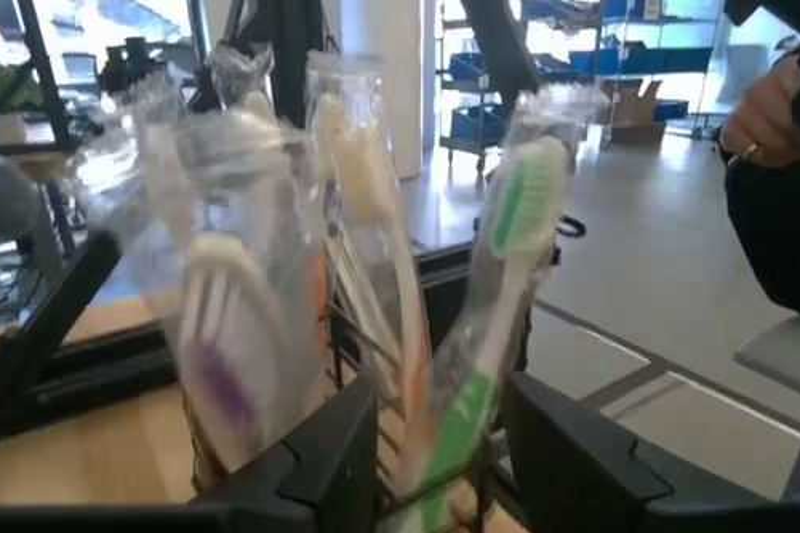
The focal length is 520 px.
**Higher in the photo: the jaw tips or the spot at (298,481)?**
the jaw tips

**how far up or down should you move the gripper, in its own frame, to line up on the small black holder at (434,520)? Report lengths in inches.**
2.1 inches down

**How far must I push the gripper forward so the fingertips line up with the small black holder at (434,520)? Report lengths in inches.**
0.7 inches

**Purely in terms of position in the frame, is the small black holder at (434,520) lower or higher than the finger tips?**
lower

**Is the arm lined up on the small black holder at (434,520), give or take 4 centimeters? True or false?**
false

